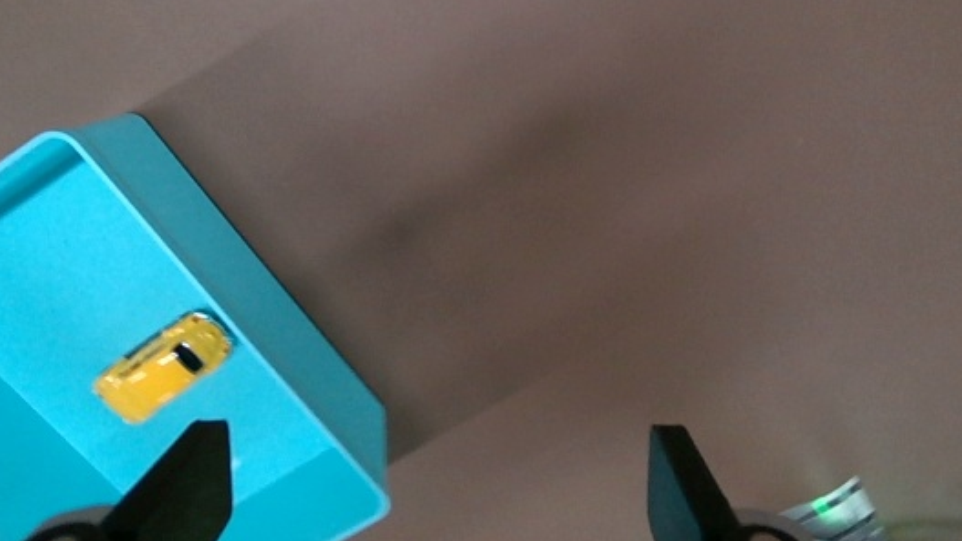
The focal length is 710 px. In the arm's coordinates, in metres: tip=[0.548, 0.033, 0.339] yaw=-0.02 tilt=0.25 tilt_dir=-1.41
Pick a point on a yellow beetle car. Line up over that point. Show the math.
Yellow beetle car: pixel (163, 366)
Going straight down, the gripper lands at: (448, 98)
Gap right in the image ≈ -0.210 m
Gap up in the image ≈ -0.180 m
Image right, in the arm's axes = (cos(yaw), sin(yaw)) = (cos(-0.02), sin(-0.02)) = (1.000, -0.020)
Image up, in the arm's axes = (-sin(yaw), cos(yaw)) = (0.020, 1.000)
Move = gap right × image right + gap up × image up = -0.210 × (1.000, -0.020) + (-0.180) × (0.020, 1.000) = (-0.214, -0.176) m
New position = tip + move = (0.548, 0.033) + (-0.214, -0.176) = (0.334, -0.143) m
Length of the move = √((-0.214)² + (-0.176)²) = 0.277 m
Lined up to begin with (within 0.02 m)? 0.277 ≥ 0.02, so no
